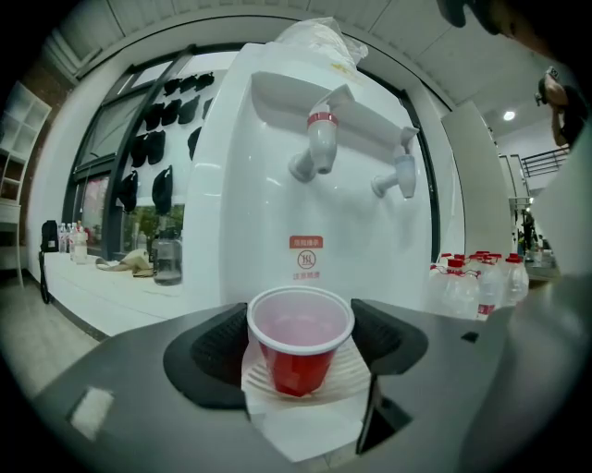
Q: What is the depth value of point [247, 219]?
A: It's 117 mm away.
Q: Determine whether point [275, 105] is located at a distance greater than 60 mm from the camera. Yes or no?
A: Yes
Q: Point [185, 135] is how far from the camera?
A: Point [185, 135] sits about 630 mm away.
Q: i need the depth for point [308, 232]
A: About 138 mm.
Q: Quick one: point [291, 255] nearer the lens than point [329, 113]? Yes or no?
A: No
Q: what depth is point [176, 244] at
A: 432 mm, roughly.
